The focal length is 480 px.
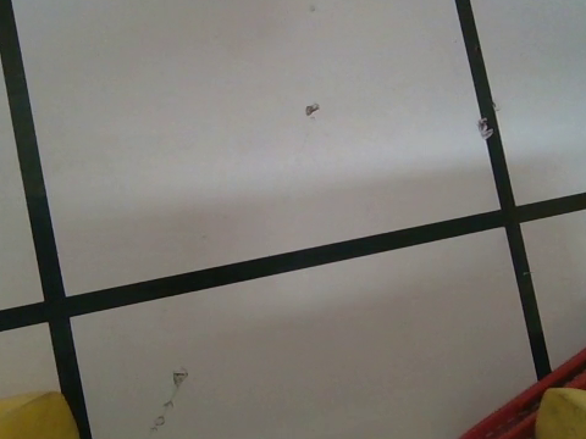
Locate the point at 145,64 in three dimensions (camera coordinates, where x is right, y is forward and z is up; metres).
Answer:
(-0.030, 0.101, 0.032)

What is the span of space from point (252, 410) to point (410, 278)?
4.4cm

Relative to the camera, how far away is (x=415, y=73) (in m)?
0.111

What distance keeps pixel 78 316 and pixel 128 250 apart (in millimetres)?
16

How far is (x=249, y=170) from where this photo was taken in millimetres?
102

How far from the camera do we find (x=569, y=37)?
12.0 centimetres

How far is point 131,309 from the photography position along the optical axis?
0.095 m

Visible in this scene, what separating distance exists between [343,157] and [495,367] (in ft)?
0.191

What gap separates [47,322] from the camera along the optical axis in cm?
9.2

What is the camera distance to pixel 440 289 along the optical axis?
4.21 inches

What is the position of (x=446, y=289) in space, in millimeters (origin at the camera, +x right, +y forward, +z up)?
(34, 107, -16)

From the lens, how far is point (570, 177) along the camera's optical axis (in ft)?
0.380

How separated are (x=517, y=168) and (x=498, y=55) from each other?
0.091 feet

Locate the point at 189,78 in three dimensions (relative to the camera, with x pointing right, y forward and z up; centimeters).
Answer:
(-2.2, 10.2, 3.0)

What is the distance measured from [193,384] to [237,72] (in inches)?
2.58

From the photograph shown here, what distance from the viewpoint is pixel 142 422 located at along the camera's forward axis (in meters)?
0.093

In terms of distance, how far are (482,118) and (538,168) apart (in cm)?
1.8

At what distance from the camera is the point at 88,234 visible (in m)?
0.095
